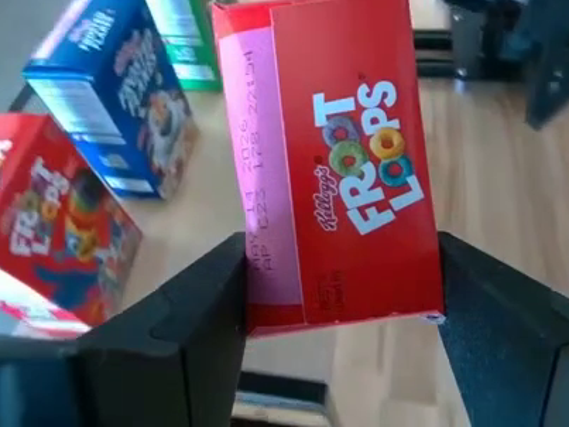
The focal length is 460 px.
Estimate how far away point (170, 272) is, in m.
0.294
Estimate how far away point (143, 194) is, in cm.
31.9
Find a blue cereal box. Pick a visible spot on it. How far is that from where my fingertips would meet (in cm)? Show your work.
Where the fingertips would meet: pixel (348, 256), depth ≈ 11.0 cm
Blue cereal box: pixel (99, 74), depth ≈ 23.4 cm
Forward = object depth - fingertip depth = 23.4 - 11.0 = 12.4 cm
Right of the fingertips ≈ -11.6 cm
Down from the fingertips ≈ -7.1 cm
Distance = sqrt(forward^2 + right^2 + down^2) = sqrt(12.4^2 + (-11.6)^2 + (-7.1)^2) = 18.4 cm
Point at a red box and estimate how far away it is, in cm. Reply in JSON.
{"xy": [14, 222], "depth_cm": 19.6}
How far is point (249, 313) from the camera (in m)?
0.093
